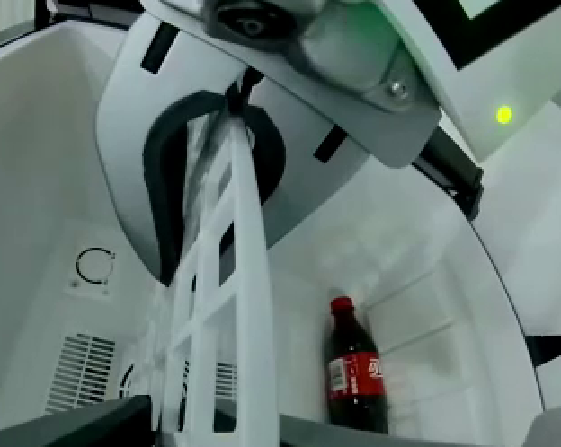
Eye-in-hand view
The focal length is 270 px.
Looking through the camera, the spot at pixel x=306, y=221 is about 0.31 m away.
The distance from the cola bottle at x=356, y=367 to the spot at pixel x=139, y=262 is 0.27 m.
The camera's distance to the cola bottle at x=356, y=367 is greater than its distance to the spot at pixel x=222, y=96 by 0.20 m.
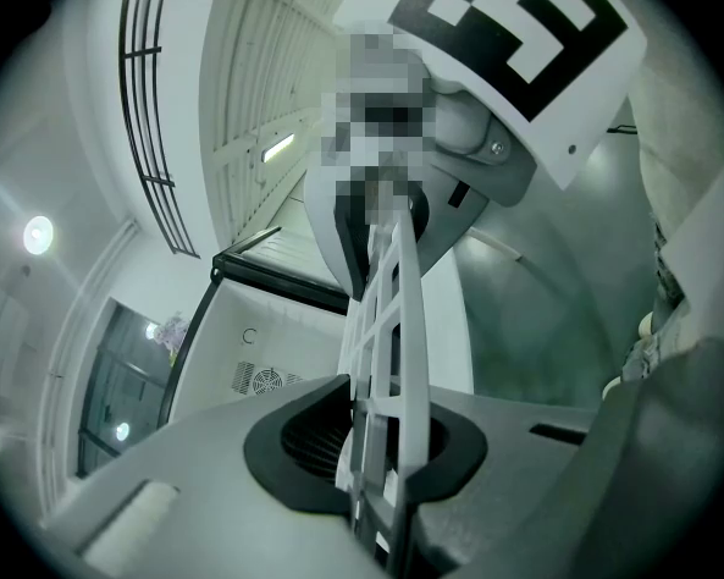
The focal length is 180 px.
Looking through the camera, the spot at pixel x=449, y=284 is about 0.38 m away.
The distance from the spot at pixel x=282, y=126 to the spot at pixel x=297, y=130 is 0.83 m.
